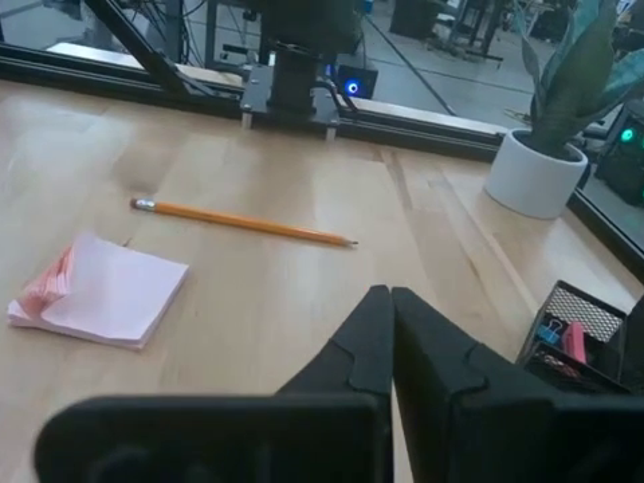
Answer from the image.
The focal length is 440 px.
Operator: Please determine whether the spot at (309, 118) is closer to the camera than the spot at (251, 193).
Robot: no
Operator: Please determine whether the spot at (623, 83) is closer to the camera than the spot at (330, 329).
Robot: no
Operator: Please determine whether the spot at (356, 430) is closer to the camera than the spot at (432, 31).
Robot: yes
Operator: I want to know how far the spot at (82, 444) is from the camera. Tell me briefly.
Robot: The depth is 1.5 inches.
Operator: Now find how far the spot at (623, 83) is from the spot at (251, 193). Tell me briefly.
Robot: ~15.7 inches
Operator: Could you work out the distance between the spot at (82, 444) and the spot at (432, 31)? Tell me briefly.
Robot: About 208.4 inches.
